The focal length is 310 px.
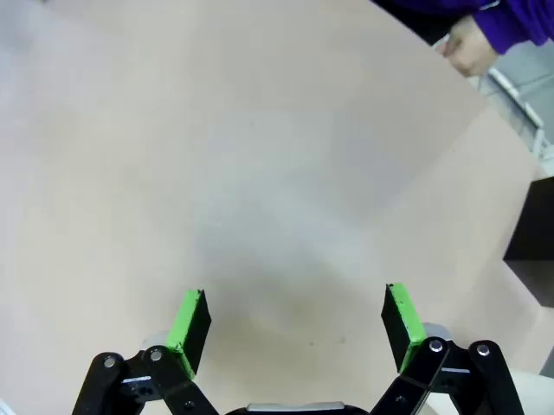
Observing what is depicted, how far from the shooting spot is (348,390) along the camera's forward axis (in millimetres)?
244

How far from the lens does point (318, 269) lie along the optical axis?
0.251 meters

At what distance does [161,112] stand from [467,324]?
351 millimetres

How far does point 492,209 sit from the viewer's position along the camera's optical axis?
279 mm

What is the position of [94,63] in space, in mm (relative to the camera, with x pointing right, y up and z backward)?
(-176, 147, -245)

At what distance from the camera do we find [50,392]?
21.2cm

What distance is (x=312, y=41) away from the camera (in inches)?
10.65

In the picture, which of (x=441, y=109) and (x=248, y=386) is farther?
(x=441, y=109)

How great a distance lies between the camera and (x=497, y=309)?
27.0 cm

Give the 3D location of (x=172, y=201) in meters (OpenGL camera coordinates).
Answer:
(-0.083, 0.012, -0.243)

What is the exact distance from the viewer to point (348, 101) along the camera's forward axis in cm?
26.8

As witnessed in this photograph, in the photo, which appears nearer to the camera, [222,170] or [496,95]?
[222,170]

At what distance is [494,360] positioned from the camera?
0.075 metres

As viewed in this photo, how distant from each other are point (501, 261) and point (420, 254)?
0.113m

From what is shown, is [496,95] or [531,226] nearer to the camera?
[531,226]

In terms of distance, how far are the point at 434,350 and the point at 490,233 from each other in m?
0.257

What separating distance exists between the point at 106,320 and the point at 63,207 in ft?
0.340

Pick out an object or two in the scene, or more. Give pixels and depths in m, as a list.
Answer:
- black box [532,246]: 0.242 m
